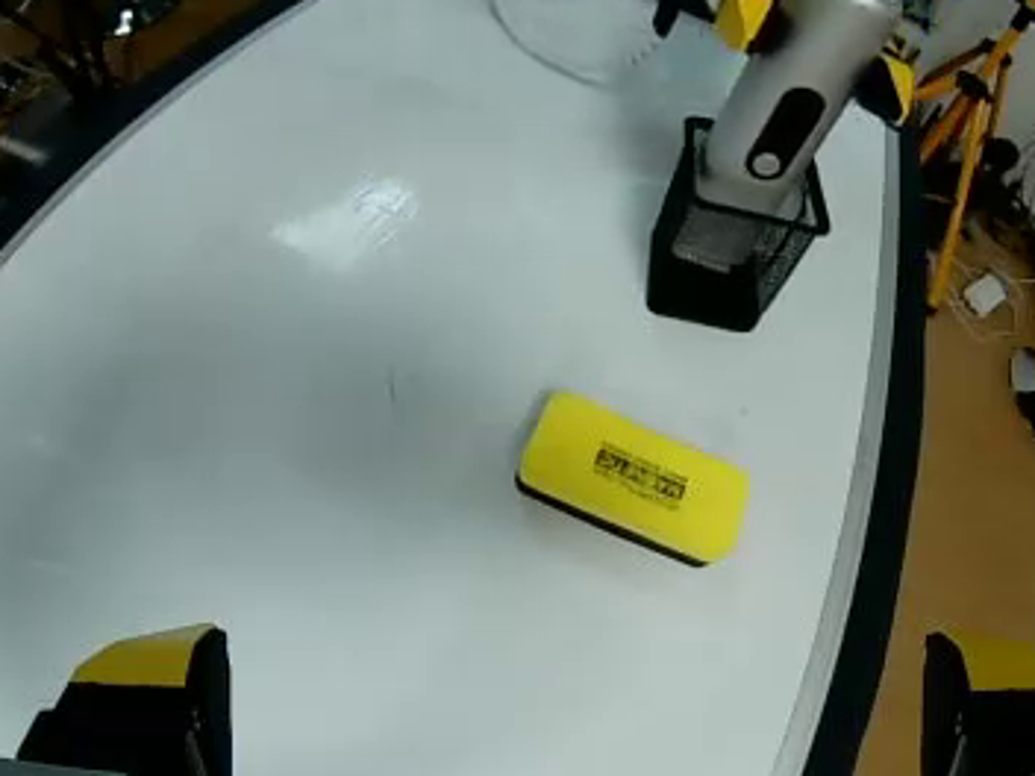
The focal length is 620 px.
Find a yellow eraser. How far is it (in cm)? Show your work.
Pixel: (636, 483)
Opposite edges: (534, 436), (738, 527)
Size in pixels = sqrt((738 - 534)**2 + (527 - 436)**2) = 223 px
True size ~ 10.9 cm
Depth = focal length * true size / size in pixels = 620 * 10.9 / 223 = 30.3 cm
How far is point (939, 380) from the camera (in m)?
1.52
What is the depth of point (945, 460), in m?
1.39
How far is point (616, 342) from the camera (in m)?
0.36
